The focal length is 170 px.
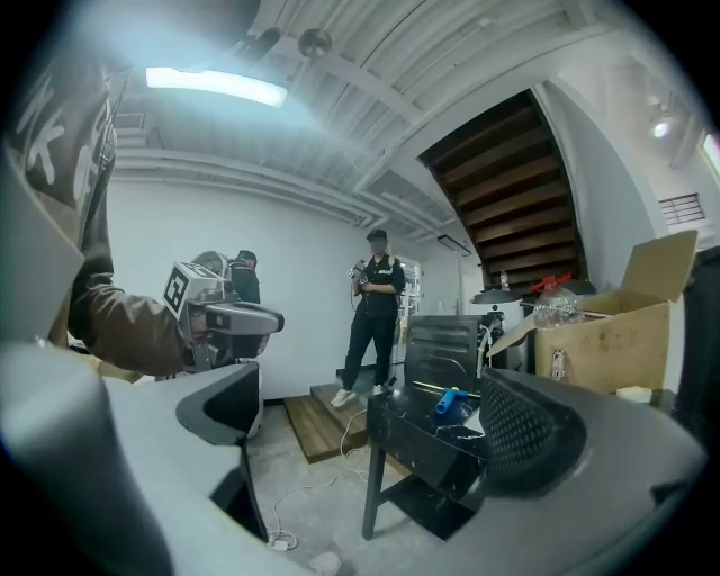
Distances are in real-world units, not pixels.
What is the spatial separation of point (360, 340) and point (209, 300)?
153.5cm

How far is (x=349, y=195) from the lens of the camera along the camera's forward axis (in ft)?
7.299

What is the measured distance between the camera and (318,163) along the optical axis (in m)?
1.787

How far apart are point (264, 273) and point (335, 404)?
5.251 feet

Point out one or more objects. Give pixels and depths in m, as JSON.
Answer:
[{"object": "squeegee", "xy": [450, 402], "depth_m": 0.413}]

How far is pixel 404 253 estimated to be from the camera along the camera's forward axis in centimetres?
318.4

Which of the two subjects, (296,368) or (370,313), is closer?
(370,313)

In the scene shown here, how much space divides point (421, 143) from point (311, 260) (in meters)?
1.799

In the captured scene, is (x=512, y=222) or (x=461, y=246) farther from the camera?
(x=461, y=246)

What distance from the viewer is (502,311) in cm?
123.2

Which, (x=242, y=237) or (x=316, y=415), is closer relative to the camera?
(x=316, y=415)

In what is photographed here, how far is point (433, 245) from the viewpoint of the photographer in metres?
3.239

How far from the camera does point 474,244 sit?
6.425 ft

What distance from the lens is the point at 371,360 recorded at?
2524 mm

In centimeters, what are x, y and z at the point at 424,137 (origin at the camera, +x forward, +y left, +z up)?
(117.9, -55.5, 131.1)

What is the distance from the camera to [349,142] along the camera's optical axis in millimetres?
1373

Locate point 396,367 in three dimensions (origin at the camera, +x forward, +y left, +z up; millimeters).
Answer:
(2624, -570, -1345)

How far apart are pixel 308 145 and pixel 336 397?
105.48 inches
